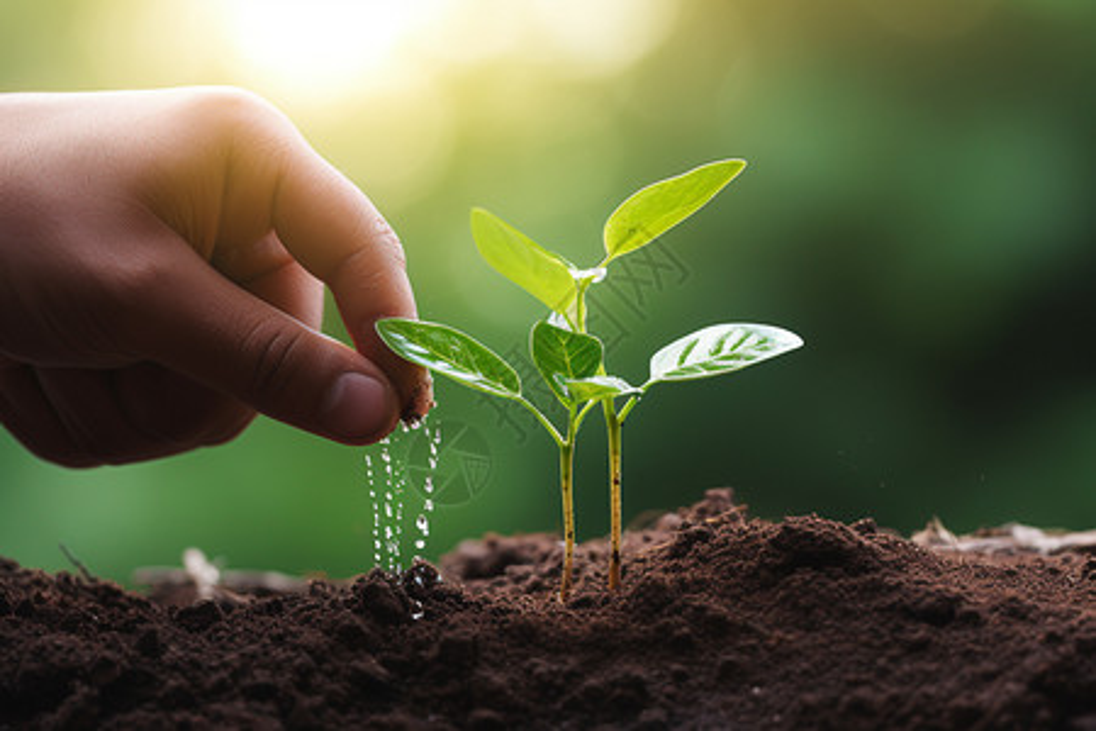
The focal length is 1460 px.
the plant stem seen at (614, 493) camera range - 35.9 centimeters.
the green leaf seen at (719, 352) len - 3.4 centimeters.
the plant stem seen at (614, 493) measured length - 4.6 centimeters.
